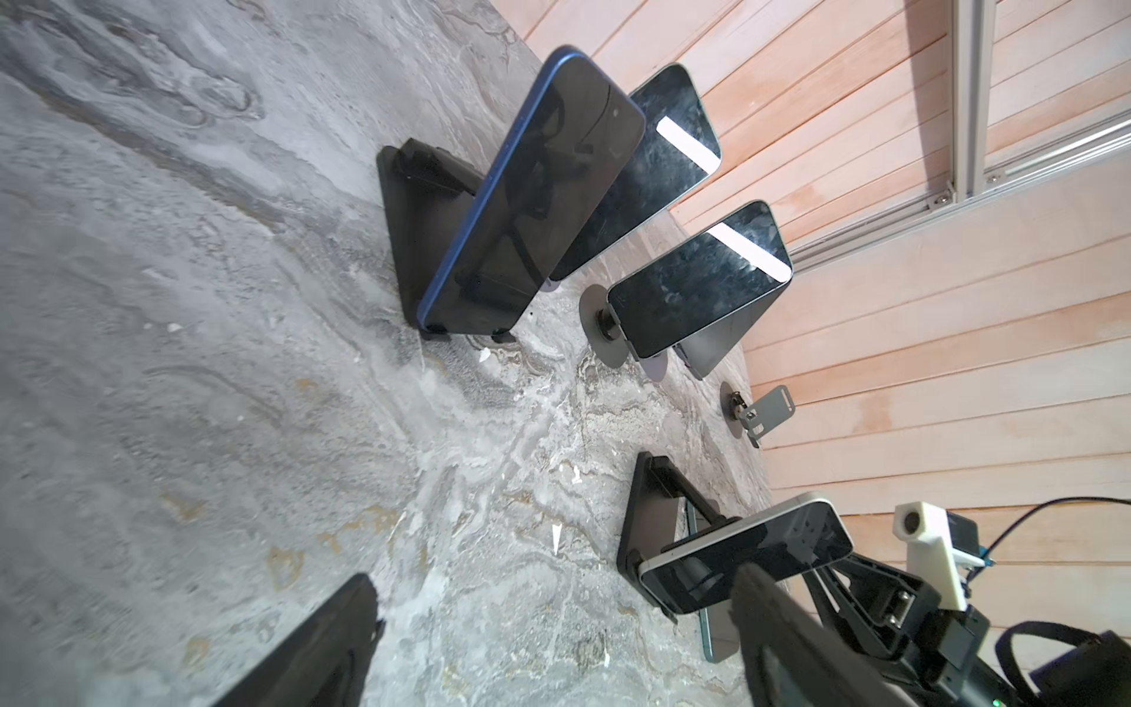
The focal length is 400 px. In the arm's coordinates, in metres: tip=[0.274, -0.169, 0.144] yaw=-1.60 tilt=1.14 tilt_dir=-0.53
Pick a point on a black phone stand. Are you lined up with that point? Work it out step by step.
Black phone stand: at (657, 489)
Going straight down, the gripper lands at: (332, 586)
Gap right in the image ≈ 0.282 m
Gap up in the image ≈ 0.070 m
Image right, in the arm's axes = (cos(yaw), sin(yaw)) = (cos(-1.60), sin(-1.60)) = (-0.029, -1.000)
Image up, in the arm's axes = (-sin(yaw), cos(yaw)) = (1.000, -0.029)
Move = gap right × image right + gap up × image up = 0.282 × (-0.029, -1.000) + 0.070 × (1.000, -0.029) = (0.062, -0.284) m
New position = tip + move = (0.274, -0.169) + (0.062, -0.284) = (0.336, -0.453) m
Distance to move = √(0.062² + (-0.284)²) = 0.291 m
Lined up (within 0.02 m)? 0.291 ≥ 0.02, so no
